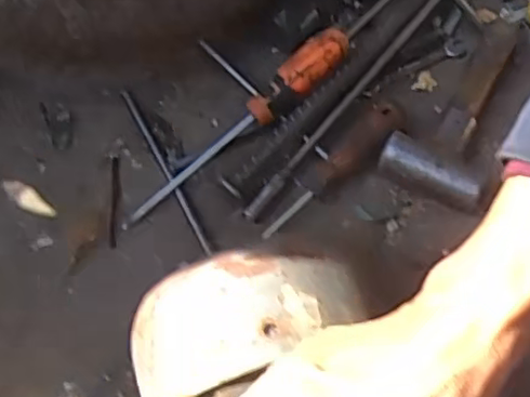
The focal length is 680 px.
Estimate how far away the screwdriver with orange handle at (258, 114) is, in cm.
59.0
